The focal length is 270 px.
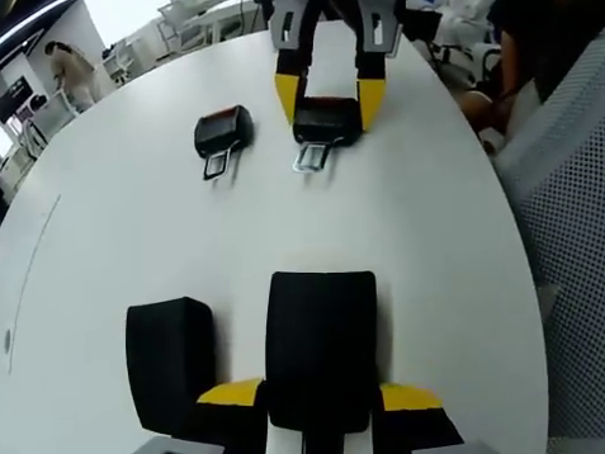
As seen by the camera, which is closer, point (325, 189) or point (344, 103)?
point (325, 189)

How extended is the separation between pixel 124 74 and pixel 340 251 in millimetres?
3637

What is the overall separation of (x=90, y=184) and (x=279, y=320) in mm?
330

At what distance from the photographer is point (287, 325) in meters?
0.110

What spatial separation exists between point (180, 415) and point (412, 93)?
1.070 feet

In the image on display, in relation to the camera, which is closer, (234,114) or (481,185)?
(481,185)

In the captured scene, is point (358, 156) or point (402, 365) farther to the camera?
point (358, 156)

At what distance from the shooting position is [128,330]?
12.5 centimetres

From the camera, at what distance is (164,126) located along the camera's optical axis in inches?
11.45

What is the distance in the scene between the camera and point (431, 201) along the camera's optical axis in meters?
0.167

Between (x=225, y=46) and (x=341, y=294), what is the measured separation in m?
0.548

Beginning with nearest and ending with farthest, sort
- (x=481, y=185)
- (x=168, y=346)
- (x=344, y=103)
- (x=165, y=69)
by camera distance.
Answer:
1. (x=168, y=346)
2. (x=481, y=185)
3. (x=344, y=103)
4. (x=165, y=69)

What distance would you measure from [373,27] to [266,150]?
137 mm

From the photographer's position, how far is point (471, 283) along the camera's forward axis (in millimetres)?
133

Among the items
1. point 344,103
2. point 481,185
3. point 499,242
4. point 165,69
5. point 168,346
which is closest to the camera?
point 168,346

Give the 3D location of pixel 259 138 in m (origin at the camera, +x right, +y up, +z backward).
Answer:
(-0.039, 0.080, -0.231)

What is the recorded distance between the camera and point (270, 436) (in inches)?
4.28

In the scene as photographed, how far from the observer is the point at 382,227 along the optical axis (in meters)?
0.163

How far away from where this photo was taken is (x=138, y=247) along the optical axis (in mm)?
192

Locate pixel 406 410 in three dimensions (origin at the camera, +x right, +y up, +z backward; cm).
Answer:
(3.5, -6.1, -6.9)

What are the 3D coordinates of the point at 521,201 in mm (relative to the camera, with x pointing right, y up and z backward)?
(171, 25, -158)

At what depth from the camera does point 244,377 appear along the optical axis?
0.129 metres

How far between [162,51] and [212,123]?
153.31 inches
